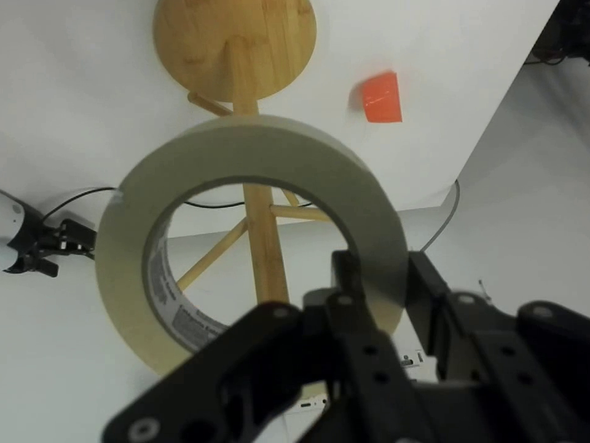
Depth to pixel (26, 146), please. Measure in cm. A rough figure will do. 55 cm
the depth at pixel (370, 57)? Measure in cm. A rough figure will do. 52 cm
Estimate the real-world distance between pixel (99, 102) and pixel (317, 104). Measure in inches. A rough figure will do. 10 in
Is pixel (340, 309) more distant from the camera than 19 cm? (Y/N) N
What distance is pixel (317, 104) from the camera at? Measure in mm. 568 mm
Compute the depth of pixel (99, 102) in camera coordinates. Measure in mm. 508 mm
